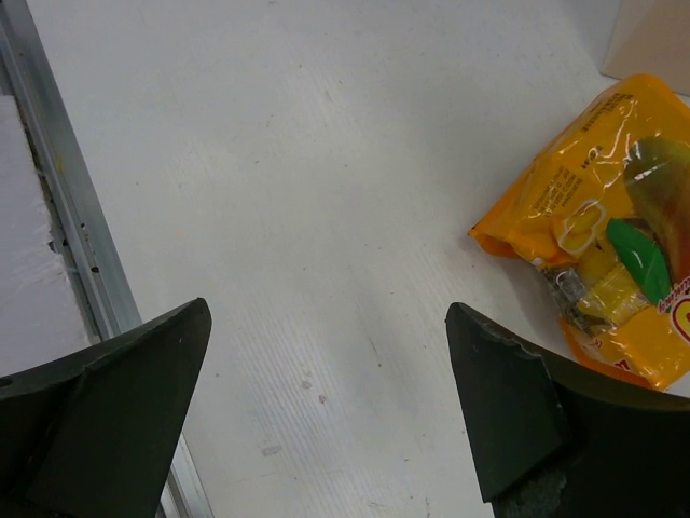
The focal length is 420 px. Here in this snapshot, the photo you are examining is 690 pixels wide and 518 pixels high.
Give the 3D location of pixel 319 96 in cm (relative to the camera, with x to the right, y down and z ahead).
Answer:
(-2.1, -13.7, 34.3)

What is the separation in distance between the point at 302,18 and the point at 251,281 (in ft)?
0.74

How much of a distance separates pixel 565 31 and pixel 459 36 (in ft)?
0.27

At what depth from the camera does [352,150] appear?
1.090 ft

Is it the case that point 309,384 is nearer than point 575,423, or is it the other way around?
point 575,423

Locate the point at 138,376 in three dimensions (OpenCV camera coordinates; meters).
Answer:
(-0.049, 0.026, 0.098)

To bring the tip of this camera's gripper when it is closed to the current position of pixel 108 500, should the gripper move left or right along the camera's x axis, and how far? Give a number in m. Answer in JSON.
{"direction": "left", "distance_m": 0.044}

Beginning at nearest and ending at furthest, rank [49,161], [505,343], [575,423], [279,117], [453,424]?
[575,423] < [505,343] < [453,424] < [279,117] < [49,161]

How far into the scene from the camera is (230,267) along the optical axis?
328 millimetres

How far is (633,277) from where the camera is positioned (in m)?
0.23

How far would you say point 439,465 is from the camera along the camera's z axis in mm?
289

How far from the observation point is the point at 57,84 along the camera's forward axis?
37.1 cm

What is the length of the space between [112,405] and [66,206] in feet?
1.11

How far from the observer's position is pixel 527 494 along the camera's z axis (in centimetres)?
8.6

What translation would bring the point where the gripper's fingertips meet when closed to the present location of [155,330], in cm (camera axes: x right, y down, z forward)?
(-4.3, 0.1, -3.9)

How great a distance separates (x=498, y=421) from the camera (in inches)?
4.01

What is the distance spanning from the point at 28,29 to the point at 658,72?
53.5cm

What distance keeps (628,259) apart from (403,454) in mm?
188

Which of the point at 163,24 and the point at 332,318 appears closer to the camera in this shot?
the point at 332,318

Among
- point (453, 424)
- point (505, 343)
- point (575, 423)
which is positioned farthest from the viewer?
point (453, 424)

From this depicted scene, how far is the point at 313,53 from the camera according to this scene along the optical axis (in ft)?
1.15

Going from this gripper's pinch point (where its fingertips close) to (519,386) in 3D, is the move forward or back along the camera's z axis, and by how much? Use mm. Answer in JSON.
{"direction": "back", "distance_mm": 60}

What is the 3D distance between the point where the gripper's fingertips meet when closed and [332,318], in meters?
0.17

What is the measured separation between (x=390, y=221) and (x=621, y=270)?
5.99 inches

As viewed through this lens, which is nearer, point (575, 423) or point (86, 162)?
point (575, 423)

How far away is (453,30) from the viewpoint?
339 millimetres

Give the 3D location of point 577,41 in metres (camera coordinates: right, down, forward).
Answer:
(0.181, -0.175, 0.326)
